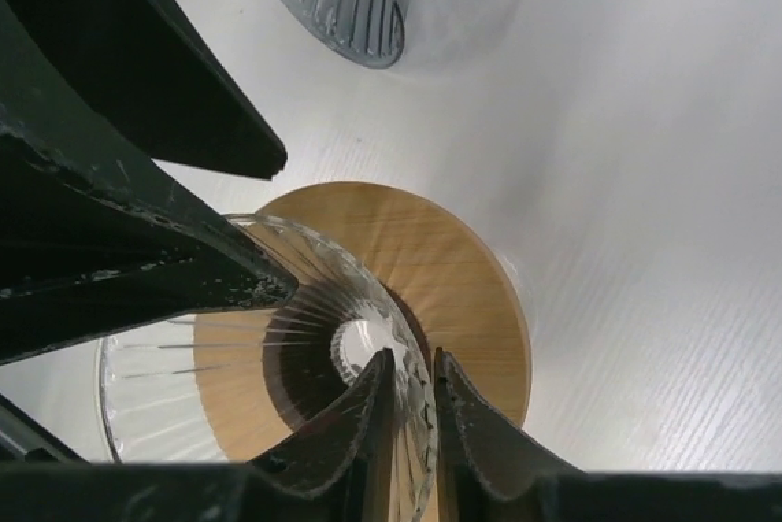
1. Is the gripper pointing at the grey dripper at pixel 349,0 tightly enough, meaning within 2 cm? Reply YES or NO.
NO
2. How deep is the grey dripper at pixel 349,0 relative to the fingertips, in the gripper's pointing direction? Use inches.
10.0 in
